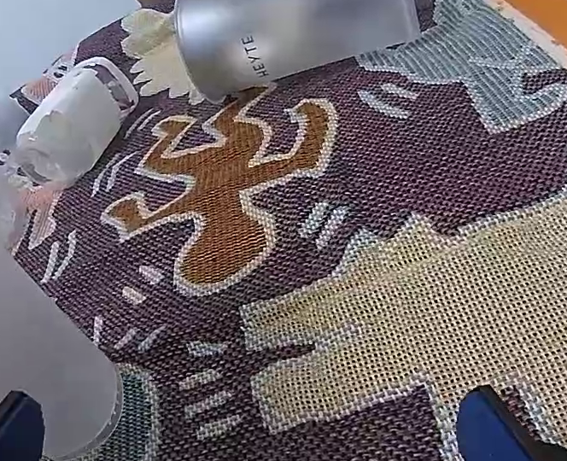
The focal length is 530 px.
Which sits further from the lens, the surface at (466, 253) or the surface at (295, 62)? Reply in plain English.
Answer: It would be the surface at (295, 62).
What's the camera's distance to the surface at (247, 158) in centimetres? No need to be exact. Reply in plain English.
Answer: 31 centimetres or so.
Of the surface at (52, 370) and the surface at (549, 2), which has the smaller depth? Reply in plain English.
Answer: I'd say the surface at (52, 370).
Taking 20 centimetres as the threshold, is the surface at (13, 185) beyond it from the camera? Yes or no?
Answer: Yes.
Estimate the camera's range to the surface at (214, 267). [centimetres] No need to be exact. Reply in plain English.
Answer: Roughly 26 centimetres from the viewpoint.
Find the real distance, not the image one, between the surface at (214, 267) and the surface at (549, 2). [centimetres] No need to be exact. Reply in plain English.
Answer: It's about 29 centimetres.
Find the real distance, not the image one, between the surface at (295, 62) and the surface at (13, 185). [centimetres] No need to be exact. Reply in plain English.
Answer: Roughly 24 centimetres in a straight line.
